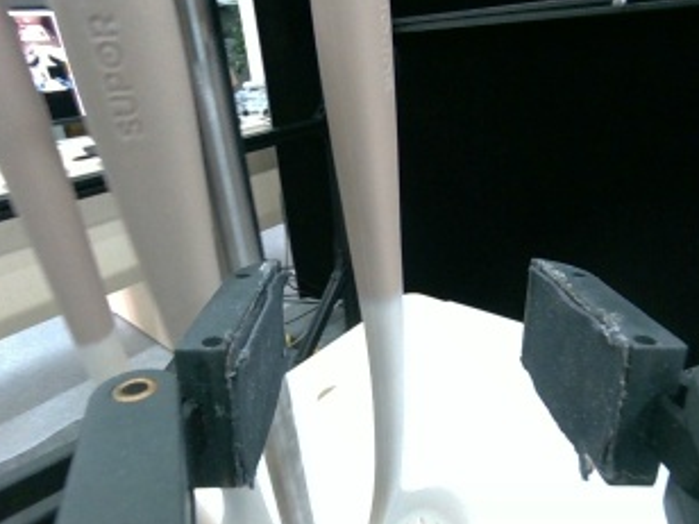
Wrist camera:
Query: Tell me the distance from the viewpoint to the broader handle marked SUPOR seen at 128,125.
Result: Somewhere near 0.102 m.
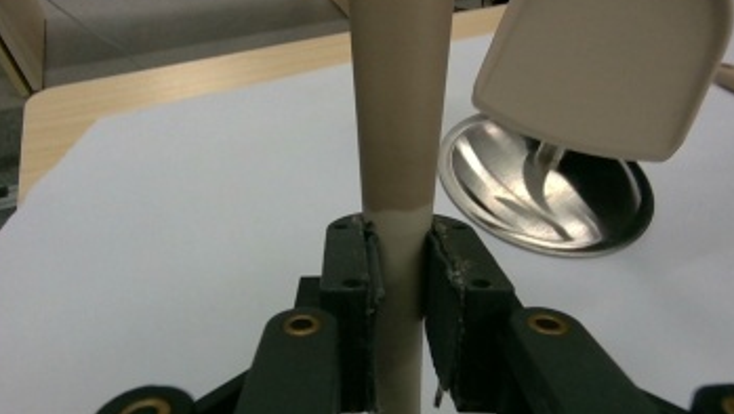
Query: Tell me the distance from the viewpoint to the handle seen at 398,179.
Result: Somewhere near 0.084 m.
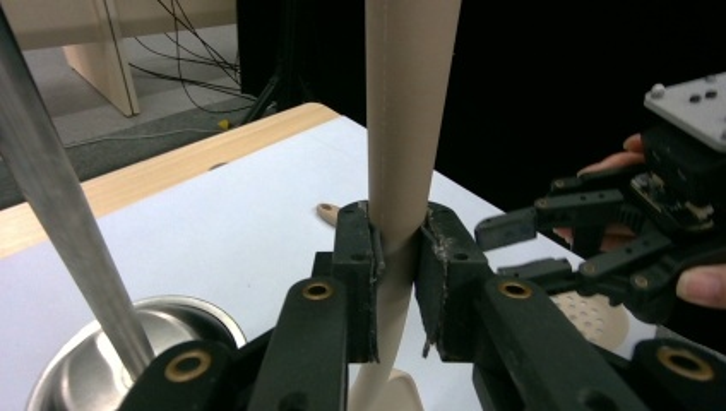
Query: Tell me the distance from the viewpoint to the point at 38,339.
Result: Somewhere near 0.282 m.
